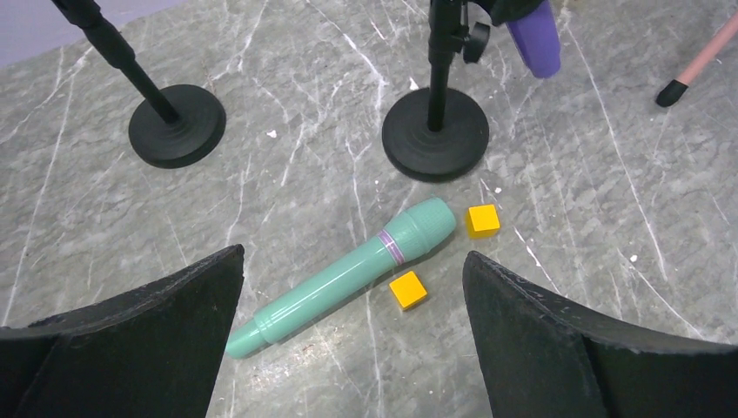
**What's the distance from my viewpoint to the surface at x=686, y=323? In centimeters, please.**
33.7 centimeters.

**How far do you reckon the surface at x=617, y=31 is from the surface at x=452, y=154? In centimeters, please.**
29.3 centimeters.

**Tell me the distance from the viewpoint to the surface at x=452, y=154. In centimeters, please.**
39.5 centimeters.

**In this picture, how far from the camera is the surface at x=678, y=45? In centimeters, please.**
45.9 centimeters.

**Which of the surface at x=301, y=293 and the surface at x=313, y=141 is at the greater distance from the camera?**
The surface at x=313, y=141.

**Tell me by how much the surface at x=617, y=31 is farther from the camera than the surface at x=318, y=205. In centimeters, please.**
7.4 centimeters.

